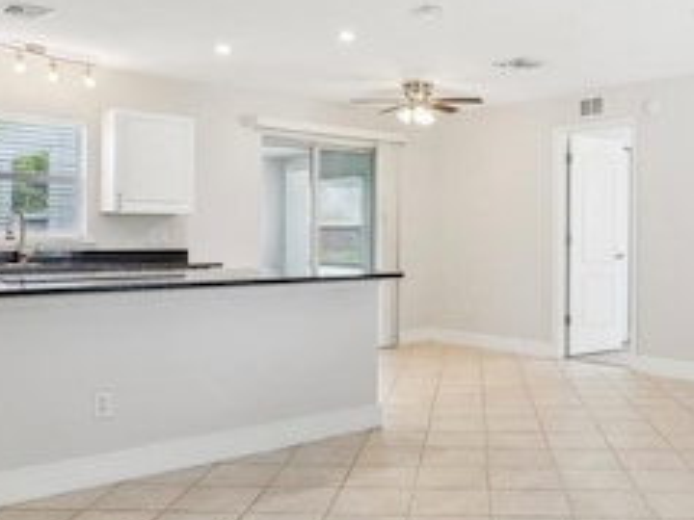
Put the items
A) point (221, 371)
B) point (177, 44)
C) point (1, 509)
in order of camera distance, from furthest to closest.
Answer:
point (177, 44), point (221, 371), point (1, 509)

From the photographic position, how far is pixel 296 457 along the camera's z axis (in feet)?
13.8

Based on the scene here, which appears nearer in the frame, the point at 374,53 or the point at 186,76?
the point at 374,53

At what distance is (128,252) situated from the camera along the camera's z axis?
6.52m

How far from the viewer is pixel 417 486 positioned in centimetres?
363

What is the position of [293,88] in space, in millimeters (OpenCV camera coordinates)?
(-435, -1602, 7105)

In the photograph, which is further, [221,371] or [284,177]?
[284,177]

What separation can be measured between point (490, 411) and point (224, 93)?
3.83 meters

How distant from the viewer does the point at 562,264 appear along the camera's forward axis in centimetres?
707

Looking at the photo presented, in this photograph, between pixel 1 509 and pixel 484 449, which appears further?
pixel 484 449

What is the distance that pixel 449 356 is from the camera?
7.36 metres

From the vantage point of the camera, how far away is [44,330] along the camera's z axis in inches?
147

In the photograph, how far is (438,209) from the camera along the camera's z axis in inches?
327

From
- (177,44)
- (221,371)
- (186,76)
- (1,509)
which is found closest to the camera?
(1,509)

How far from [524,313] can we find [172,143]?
11.9 feet

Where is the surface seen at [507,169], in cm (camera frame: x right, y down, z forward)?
(167, -93, 755)

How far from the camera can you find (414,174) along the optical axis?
326 inches

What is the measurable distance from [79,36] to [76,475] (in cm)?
307

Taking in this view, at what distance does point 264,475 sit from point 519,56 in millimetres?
3480

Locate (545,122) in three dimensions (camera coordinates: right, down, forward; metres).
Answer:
(1.97, -1.34, 7.17)

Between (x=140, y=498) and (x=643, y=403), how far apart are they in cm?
345

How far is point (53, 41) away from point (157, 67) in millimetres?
936

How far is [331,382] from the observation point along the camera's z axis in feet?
15.2
